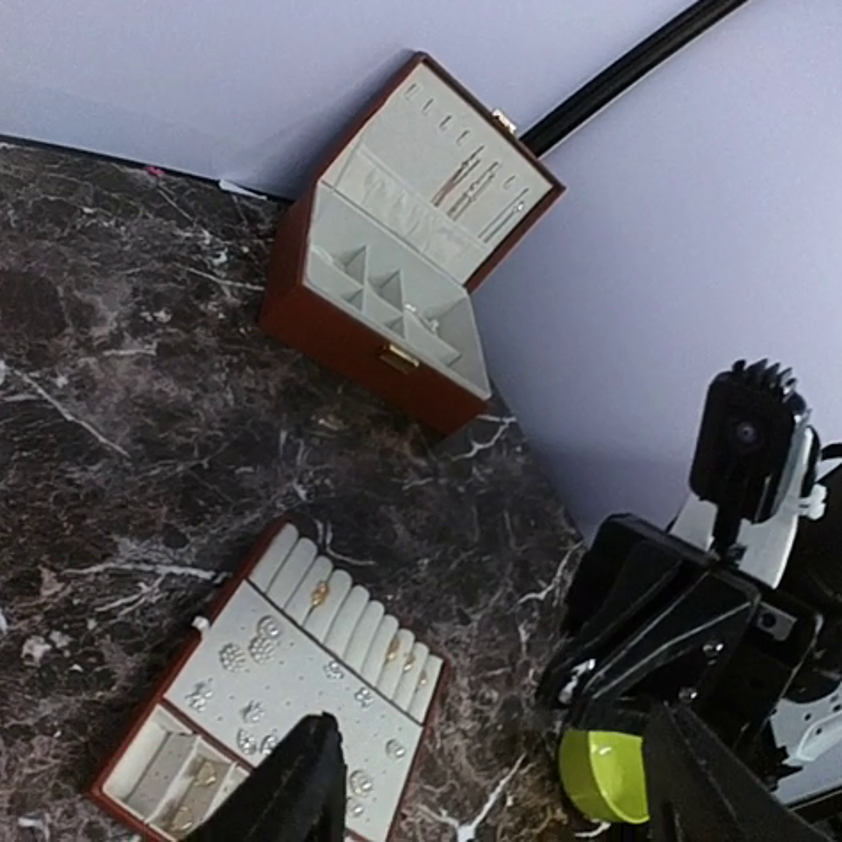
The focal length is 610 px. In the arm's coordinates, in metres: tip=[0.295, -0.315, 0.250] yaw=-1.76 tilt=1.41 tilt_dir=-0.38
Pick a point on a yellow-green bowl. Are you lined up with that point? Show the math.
Yellow-green bowl: at (590, 761)
Where the gripper would land if lowered vertically: (101, 825)
Error right in the image ~ 0.318 m
Error up in the image ~ 0.122 m
Image right, in the arm's axes = (cos(yaw), sin(yaw)) = (cos(-1.76), sin(-1.76)) = (-0.188, -0.982)
Image up, in the arm's axes = (-sin(yaw), cos(yaw)) = (0.982, -0.188)
Move = error right * image right + error up * image up = 0.318 * (-0.188, -0.982) + 0.122 * (0.982, -0.188) = (0.060, -0.335) m
Goal = tip + move = (0.295, -0.315) + (0.060, -0.335) = (0.355, -0.650) m
Length of the move = sqrt(0.060**2 + (-0.335)**2) = 0.340 m
Lined up (within 0.02 m)? 0.340 >= 0.02, so no
